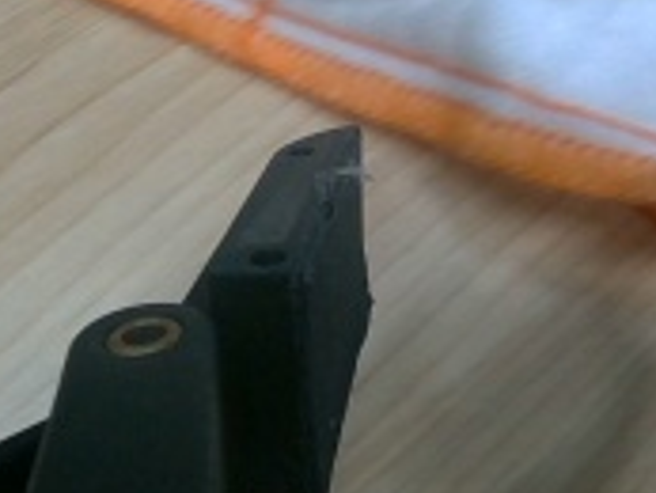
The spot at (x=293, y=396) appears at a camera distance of 7.6 cm.
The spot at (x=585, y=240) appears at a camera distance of 11.9 cm.
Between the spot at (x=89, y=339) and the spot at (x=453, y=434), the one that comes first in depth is the spot at (x=89, y=339).
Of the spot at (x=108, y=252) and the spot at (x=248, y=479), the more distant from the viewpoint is the spot at (x=108, y=252).
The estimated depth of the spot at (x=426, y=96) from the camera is 12.5 cm.
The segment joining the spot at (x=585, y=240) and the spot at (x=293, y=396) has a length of 6.1 cm.
